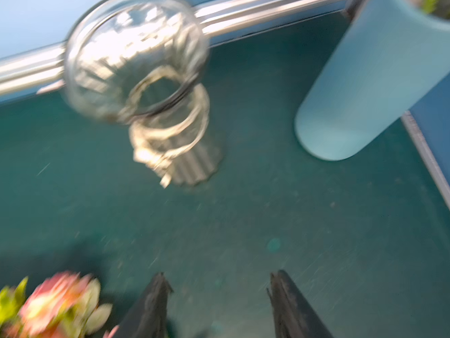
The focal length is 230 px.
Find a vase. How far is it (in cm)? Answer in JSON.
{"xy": [383, 73], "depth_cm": 17.4}
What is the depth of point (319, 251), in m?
0.302
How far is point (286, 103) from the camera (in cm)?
36.6
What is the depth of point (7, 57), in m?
0.341
